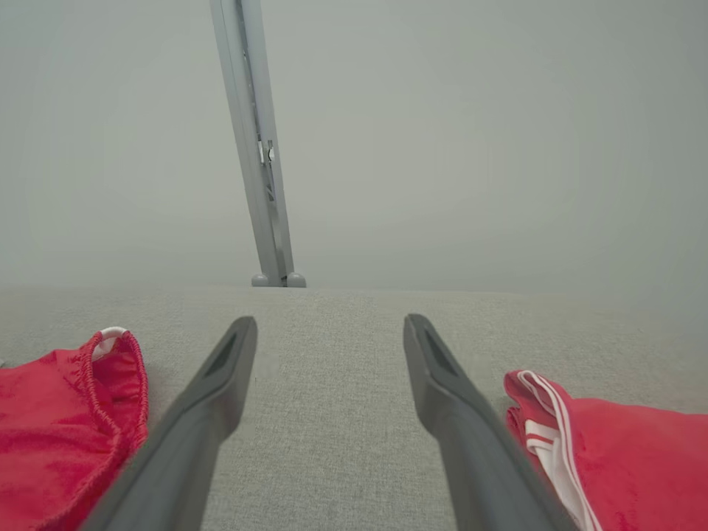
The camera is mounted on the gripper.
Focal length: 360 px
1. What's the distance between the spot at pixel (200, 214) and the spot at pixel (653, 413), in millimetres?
724 millimetres
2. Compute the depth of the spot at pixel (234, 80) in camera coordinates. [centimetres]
61.3 centimetres
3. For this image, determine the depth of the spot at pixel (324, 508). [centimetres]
20.0 centimetres
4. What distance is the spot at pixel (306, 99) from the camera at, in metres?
0.619 metres
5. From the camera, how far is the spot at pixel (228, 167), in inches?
26.5 inches
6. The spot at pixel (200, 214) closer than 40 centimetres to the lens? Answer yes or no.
no
